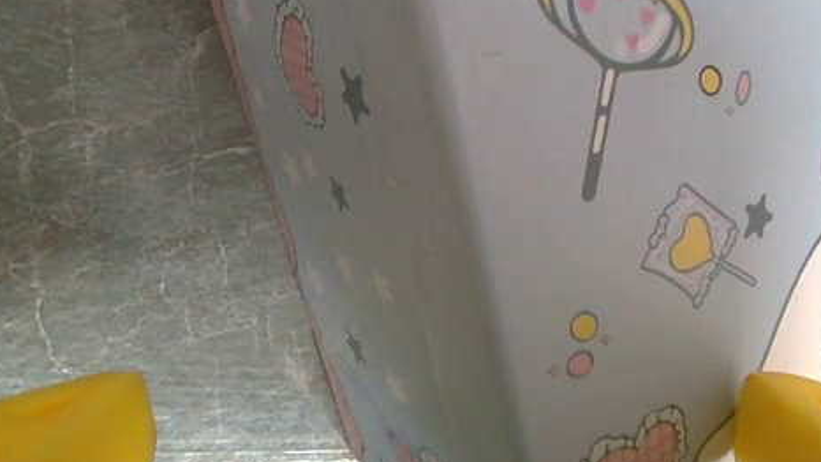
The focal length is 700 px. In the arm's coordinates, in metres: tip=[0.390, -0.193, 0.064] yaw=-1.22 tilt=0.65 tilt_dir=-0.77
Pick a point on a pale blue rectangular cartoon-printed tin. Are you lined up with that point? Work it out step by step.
Pale blue rectangular cartoon-printed tin: pixel (617, 50)
Where the gripper would land if it went straight down: (438, 406)
Gap right in the image ≈ 0.007 m
Gap up in the image ≈ 0.048 m
Image right, in the arm's axes = (cos(yaw), sin(yaw)) = (cos(-1.22), sin(-1.22)) = (0.344, -0.939)
Image up, in the arm's axes = (-sin(yaw), cos(yaw)) = (0.939, 0.344)
Move = gap right × image right + gap up × image up = 0.007 × (0.344, -0.939) + 0.048 × (0.939, 0.344) = (0.047, 0.010) m
Goal = tip + move = (0.390, -0.193) + (0.047, 0.010) = (0.437, -0.183) m
Length of the move = √(0.047² + 0.010²) = 0.048 m
Lined up (within 0.02 m)? 0.048 ≥ 0.02, so no
